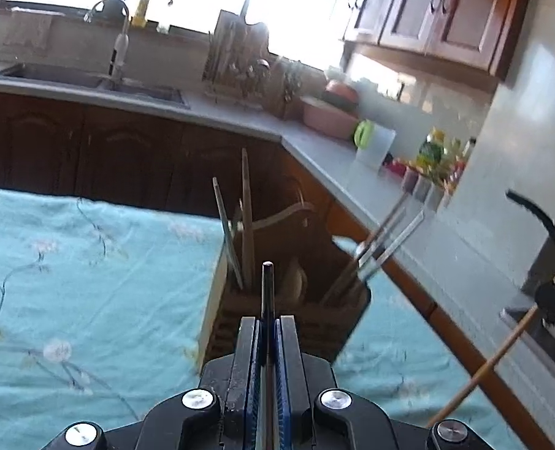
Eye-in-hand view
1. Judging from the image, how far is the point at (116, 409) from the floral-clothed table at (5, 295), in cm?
19.6
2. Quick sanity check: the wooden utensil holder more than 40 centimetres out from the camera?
No.
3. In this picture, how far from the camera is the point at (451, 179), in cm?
119.0
